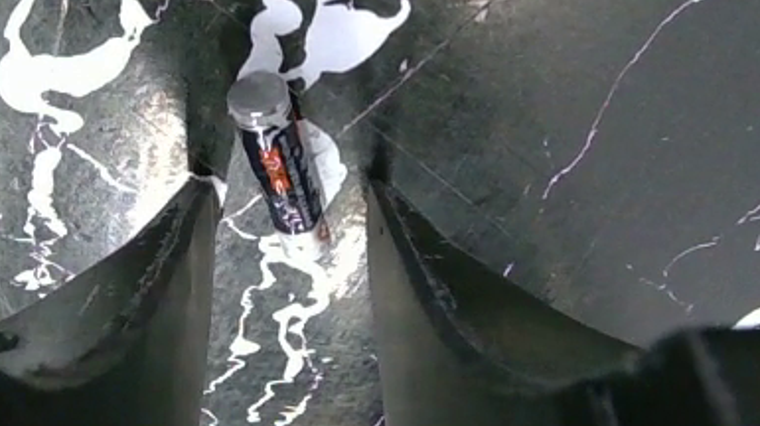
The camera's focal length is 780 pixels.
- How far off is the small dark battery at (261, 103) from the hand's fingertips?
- It measures 2.9 cm.
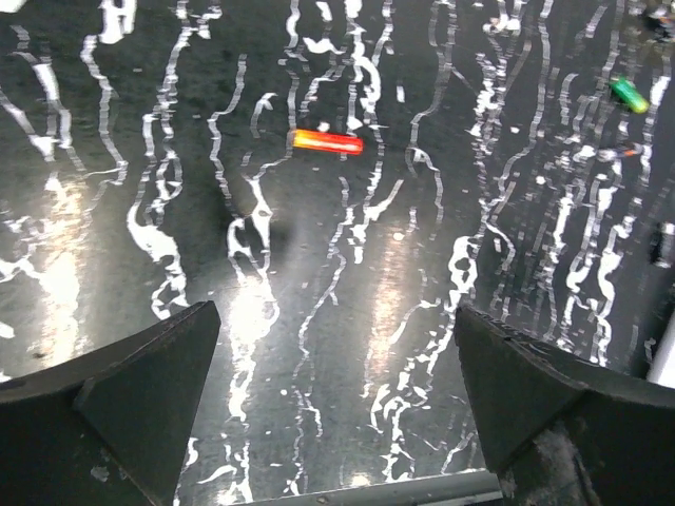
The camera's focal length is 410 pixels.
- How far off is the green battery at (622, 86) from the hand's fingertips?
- It measures 34.2 cm.
